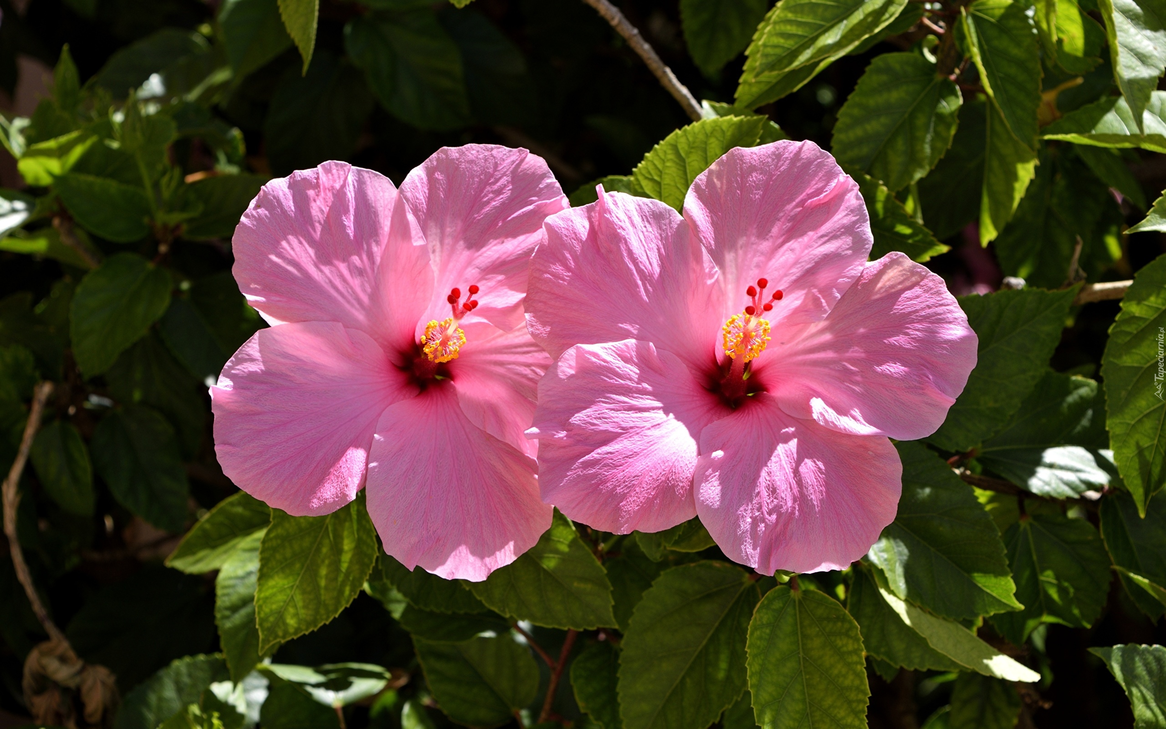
Input: Can you tell if the hibiscus petal at (794, 489) is more than 20 cm away from the camera?
Output: Yes.
Input: I'd like the distance from the camera to the pollen-covered filament at (448, 329). Answer in a sentence.
Output: Judging by eye, the pollen-covered filament at (448, 329) is 34.4 cm from the camera.
Input: Can you tell if the point at (632, 468) is closer to the camera than the point at (847, 139)?
Output: Yes.
Input: Which of the point at (914, 103) and the large pink flower at (740, 361) is at the front, depth-wise? Answer in a sentence.
Output: Comparing the point at (914, 103) with the large pink flower at (740, 361), the nearer to the camera is the large pink flower at (740, 361).
